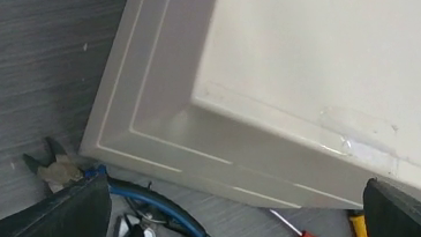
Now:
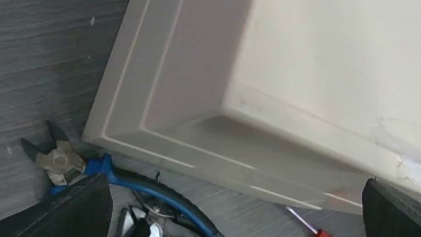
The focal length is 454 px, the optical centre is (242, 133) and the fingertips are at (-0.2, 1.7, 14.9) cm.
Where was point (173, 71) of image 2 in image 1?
[153, 79]
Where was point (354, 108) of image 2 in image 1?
[300, 98]
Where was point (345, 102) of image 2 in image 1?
[291, 94]
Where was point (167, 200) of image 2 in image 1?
[159, 206]
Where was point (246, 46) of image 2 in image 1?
[209, 45]
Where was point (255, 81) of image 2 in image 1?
[217, 76]
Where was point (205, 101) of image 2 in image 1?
[179, 97]
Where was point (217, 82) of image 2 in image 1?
[187, 80]
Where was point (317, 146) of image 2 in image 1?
[272, 129]
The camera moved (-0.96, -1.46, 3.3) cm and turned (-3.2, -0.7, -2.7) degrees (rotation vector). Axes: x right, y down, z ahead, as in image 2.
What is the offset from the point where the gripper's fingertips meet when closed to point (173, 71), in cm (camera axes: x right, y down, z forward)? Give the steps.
Match in image 1: (153, 79)
Lens distortion: small
Corrected for the turn = (153, 79) rotated by (3.2, 0.7, 2.7) degrees = (161, 49)
Disparity in y = 49 − 71 = -22 px
Pixels from centre = 49 − 133 = -84 px
Depth = (focal length × move down − pixels from centre × move ahead) / disparity = (454 × (-1.46) − (-84) × 3.3) / (-22) = (-662.84 − (-277.2)) / (-22) = -385.64 / (-22) = 17.5 cm
Right of the camera = (x − centre x) × depth / focal length = (173 − 242) × 17.5 / 454 = -2.7 cm
Down from the camera = (y − centre y) × depth / focal length = (71 − 133) × 17.5 / 454 = -2.4 cm
From the fingertips = (right, down, depth) − fingertips = (-2.7, -2.4, 17.5) − (-0.2, 1.7, 14.9) = (-2.5, -4.1, 2.6) cm
Would the fingertips close on that exact spot? no
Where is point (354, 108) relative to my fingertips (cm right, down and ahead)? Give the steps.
Match in image 1: (300, 98)
Lens distortion: small
Corrected for the turn = (300, 98) rotated by (3.2, 0.7, 2.7) degrees = (308, 75)
Disparity in x = 308 − 354 = -46 px
Pixels from centre = 308 − 242 = 66 px
Depth = (focal length × move right − pixels from centre × move ahead) / disparity = (454 × (-0.96) − 66 × 3.3) / (-46) = (-435.84 − 217.8) / (-46) = -653.64 / (-46) = 14.2 cm
Right of the camera = (x − centre x) × depth / focal length = (354 − 242) × 14.2 / 454 = 3.5 cm
Down from the camera = (y − centre y) × depth / focal length = (108 − 133) × 14.2 / 454 = -0.8 cm
From the fingertips = (right, down, depth) − fingertips = (3.5, -0.8, 14.2) − (-0.2, 1.7, 14.9) = (3.7, -2.5, -0.7) cm
Would the fingertips close on that exact spot? no
